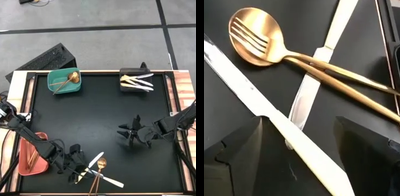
How far must the end effector move forward until its tips are level with the gold fork at (262, 43) (m)? Reply in plain English.
0.068 m or so.
Report the distance the gold spoon at (256, 28) lies ahead of the fingertips along the gripper's heading. Answer in m. Reply in plain English.
0.073 m more.
What left/right and up/down correction puts the gold spoon at (256, 28) dead ahead of the jaws (m)? Reply in plain English.
Shift it 0.031 m left and 0.051 m up.
To aim at the gold fork at (262, 43), where should the TCP go, across and up or down (m)? Reply in plain English.
Correction is 0.026 m left and 0.039 m up.
